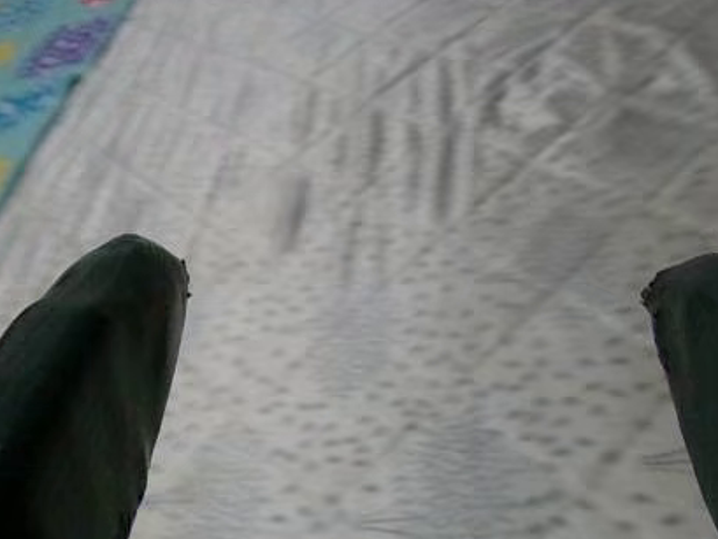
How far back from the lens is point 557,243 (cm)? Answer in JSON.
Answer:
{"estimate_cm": 50}
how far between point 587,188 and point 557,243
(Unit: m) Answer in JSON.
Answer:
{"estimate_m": 0.06}
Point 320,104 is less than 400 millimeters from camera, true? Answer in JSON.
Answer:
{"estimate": false}
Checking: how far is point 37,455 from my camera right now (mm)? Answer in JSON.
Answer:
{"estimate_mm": 61}
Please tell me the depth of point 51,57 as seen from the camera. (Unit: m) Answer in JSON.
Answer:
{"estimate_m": 1.00}
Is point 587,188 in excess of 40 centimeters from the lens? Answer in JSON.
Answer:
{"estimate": true}
